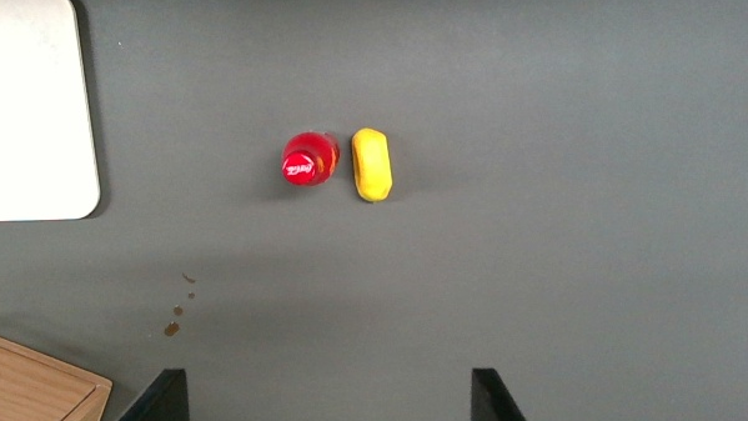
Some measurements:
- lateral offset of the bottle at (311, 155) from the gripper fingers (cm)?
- 2.7 cm left
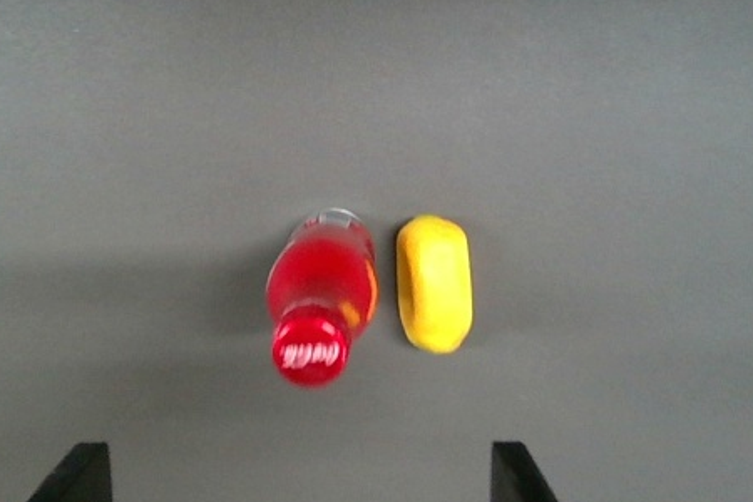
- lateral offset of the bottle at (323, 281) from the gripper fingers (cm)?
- 0.5 cm right
